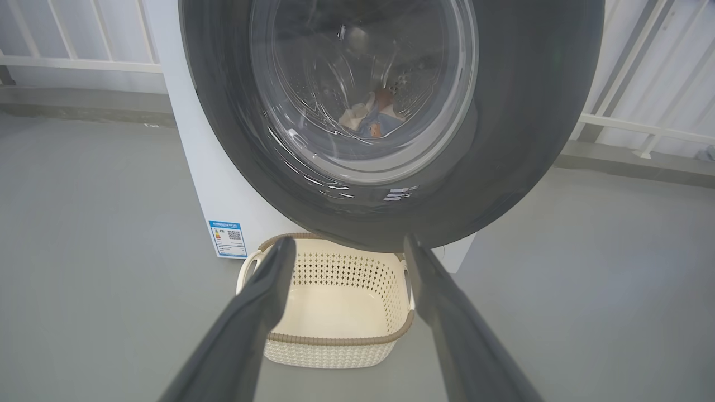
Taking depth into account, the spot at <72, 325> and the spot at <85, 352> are 6.5 cm apart.
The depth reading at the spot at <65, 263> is 53.7 cm.
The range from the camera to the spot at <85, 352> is 43.2 cm.
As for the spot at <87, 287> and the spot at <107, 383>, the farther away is the spot at <87, 287>.
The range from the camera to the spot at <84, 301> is 48.7 cm.
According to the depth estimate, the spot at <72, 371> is 40.9 cm from the camera.
